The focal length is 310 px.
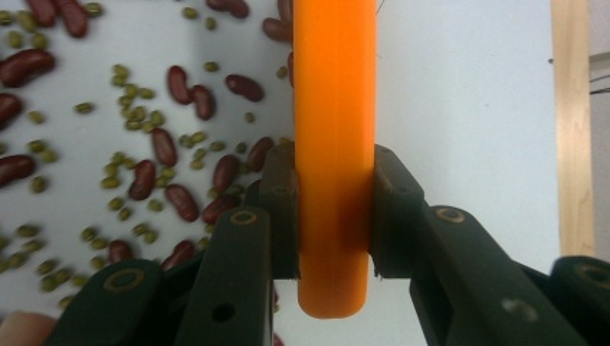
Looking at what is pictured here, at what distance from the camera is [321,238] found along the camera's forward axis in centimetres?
7.5

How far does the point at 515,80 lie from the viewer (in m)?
0.215

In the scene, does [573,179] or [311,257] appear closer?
[311,257]

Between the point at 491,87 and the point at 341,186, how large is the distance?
18.4cm

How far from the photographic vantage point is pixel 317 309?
0.082 metres

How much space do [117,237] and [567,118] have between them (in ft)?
1.164

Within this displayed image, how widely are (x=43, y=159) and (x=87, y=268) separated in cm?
4.2

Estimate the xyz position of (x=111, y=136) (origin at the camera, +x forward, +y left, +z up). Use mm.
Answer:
(114, 71, 13)

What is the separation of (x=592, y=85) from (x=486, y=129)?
1253mm

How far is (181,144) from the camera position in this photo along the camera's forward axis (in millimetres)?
125

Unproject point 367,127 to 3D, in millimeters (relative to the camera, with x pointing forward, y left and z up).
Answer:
(72, -14, 10)

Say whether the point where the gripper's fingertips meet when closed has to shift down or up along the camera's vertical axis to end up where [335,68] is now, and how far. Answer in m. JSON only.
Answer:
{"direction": "up", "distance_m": 0.029}

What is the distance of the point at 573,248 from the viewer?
29.2 centimetres

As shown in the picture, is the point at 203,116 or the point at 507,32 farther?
the point at 507,32

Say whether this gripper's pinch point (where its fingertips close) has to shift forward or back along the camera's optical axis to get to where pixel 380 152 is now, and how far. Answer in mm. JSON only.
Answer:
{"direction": "back", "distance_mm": 23}

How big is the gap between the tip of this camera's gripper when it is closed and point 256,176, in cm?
4.0

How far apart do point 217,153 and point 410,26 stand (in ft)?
0.415

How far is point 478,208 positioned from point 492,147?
42 mm

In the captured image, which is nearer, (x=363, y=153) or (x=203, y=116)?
(x=363, y=153)

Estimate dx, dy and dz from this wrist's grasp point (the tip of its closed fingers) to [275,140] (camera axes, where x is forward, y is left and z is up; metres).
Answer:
(0.029, 0.022, 0.021)

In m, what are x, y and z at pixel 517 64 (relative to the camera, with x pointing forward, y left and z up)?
(0.214, -0.147, 0.075)

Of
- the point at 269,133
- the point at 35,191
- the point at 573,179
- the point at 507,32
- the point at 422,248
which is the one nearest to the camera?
the point at 422,248

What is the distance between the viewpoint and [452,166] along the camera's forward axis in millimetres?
194

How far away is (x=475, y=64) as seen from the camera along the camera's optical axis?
19.7 cm

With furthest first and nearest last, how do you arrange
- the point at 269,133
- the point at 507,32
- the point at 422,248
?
1. the point at 507,32
2. the point at 269,133
3. the point at 422,248

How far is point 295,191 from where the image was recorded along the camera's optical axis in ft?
0.222

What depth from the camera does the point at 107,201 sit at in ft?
0.377
